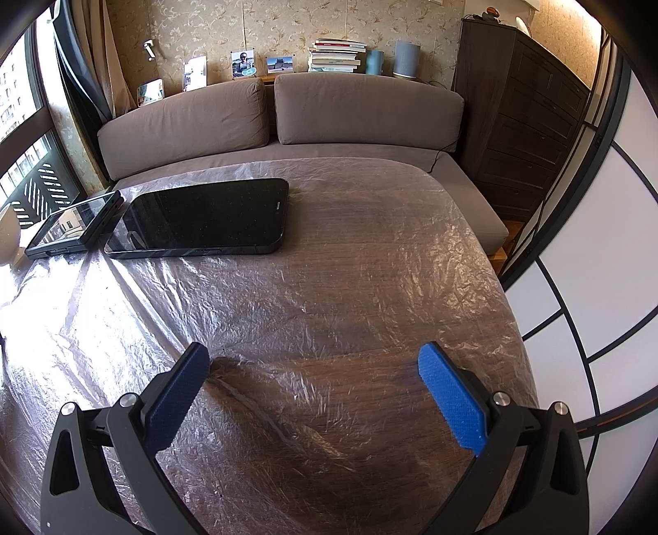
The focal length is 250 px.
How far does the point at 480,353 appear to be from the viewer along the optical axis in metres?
0.123

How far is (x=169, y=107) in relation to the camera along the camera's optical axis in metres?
0.793

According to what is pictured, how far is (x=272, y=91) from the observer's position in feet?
2.877

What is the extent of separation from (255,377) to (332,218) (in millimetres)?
120

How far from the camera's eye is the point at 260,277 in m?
0.150

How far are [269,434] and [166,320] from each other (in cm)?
8.8

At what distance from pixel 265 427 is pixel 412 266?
129 mm

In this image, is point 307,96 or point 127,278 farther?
point 307,96

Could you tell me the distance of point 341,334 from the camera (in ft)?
0.429

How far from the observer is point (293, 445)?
9.6 cm

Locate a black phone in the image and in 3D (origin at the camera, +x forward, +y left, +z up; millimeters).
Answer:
(202, 217), at (169, 85, 44)

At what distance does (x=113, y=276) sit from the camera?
0.477ft

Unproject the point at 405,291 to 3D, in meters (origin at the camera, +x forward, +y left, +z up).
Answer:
(0.147, -0.053, -0.008)

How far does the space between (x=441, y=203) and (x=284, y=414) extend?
20.4 cm

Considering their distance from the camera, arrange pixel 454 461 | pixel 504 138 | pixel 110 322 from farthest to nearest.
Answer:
pixel 504 138 > pixel 110 322 > pixel 454 461

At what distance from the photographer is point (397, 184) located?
0.212 m

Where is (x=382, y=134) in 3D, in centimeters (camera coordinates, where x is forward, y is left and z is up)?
(100.3, -29.7, 65.9)

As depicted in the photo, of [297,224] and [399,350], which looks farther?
[297,224]
